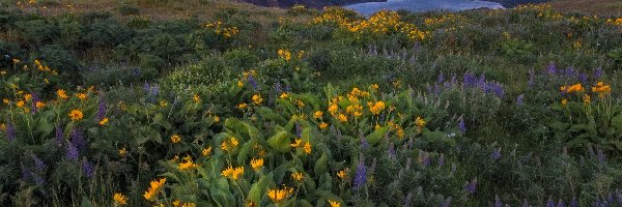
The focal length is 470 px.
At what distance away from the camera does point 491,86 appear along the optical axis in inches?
212

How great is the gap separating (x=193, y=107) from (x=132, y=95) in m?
1.32

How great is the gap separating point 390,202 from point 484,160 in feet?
4.40

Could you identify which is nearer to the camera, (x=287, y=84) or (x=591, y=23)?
(x=287, y=84)

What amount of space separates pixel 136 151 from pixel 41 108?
1052 mm

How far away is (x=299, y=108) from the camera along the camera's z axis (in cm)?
445

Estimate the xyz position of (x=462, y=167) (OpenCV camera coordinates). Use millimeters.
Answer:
(1225, 514, 3809)

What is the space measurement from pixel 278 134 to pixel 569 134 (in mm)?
2866

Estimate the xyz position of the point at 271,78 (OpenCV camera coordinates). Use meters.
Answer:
(-0.52, -0.33, 6.19)

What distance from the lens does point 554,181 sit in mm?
3406

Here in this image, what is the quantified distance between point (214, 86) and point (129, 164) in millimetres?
1939

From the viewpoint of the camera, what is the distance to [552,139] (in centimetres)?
450

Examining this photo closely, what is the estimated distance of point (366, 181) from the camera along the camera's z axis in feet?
9.34

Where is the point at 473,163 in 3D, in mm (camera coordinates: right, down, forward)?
(1347, 495, 3922)

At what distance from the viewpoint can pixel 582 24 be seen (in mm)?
11023

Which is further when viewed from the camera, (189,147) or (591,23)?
(591,23)

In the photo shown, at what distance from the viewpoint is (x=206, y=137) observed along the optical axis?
411 cm

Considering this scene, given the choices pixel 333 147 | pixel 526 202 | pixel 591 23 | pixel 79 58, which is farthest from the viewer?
pixel 591 23

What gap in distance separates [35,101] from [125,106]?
2.67 ft

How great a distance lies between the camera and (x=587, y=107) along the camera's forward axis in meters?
4.47

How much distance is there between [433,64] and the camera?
7098 millimetres

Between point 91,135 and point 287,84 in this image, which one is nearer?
point 91,135

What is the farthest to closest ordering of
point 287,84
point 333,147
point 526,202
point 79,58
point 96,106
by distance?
1. point 79,58
2. point 287,84
3. point 96,106
4. point 333,147
5. point 526,202
